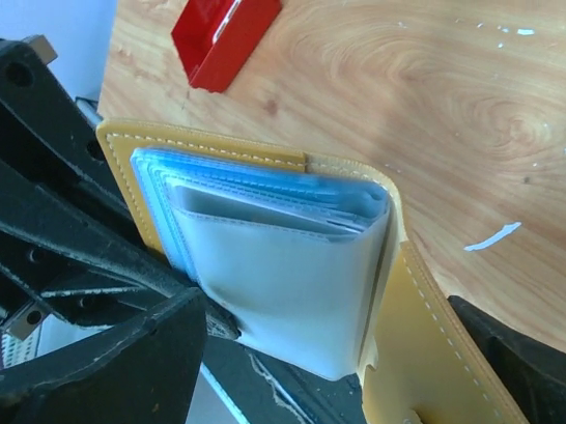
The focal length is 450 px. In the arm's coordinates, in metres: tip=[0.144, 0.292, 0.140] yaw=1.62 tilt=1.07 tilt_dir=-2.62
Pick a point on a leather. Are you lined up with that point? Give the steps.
Leather: at (436, 399)
Spot straight below the gripper: (321, 300)
Error right in the image ≈ 0.054 m
Error up in the image ≈ -0.017 m
Image right, in the arm's axes = (cos(yaw), sin(yaw)) = (cos(1.62), sin(1.62)) = (-0.049, 0.999)
Image up, in the arm's axes = (-sin(yaw), cos(yaw)) = (-0.999, -0.049)
Move = error right × image right + error up × image up = 0.054 × (-0.049, 0.999) + (-0.017) × (-0.999, -0.049) = (0.014, 0.055) m
Target = tip + move = (0.144, 0.292) + (0.014, 0.055) = (0.158, 0.347) m
Distance to move = √(0.014² + 0.055²) = 0.057 m
Lined up (within 0.02 m)? 0.057 ≥ 0.02, so no
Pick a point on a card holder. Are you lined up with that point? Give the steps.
Card holder: at (272, 233)
Spot straight below the gripper: (321, 300)
Error right in the image ≈ 0.011 m (measured parallel to the ground, though from here the point appears left of the landing spot)
Error up in the image ≈ 0.021 m
Image right, in the arm's axes = (cos(yaw), sin(yaw)) = (cos(1.62), sin(1.62)) = (-0.049, 0.999)
Image up, in the arm's axes = (-sin(yaw), cos(yaw)) = (-0.999, -0.049)
Move = error right × image right + error up × image up = 0.011 × (-0.049, 0.999) + 0.021 × (-0.999, -0.049) = (-0.022, 0.010) m
Target = tip + move = (0.144, 0.292) + (-0.022, 0.010) = (0.122, 0.302) m
Distance to move = √((-0.022)² + 0.010²) = 0.024 m
Lined up (within 0.02 m)? 0.024 ≥ 0.02, so no
